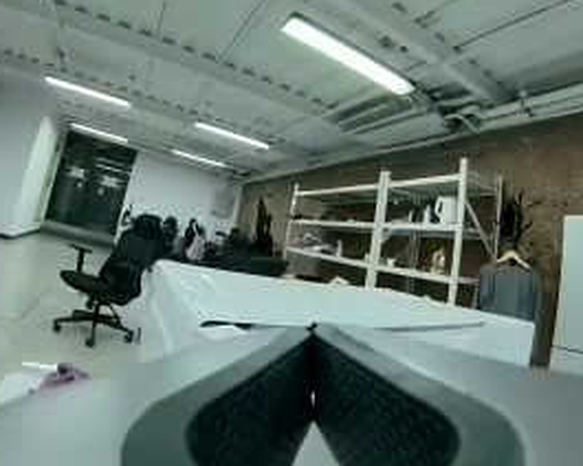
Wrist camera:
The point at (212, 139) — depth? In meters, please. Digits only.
5.059
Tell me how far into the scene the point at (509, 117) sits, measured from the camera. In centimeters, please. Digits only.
256.6
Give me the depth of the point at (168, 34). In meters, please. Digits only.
2.793
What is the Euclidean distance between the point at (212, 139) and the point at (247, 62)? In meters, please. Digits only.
2.067
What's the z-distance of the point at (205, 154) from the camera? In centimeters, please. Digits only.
511.1
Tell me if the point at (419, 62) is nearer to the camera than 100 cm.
nope
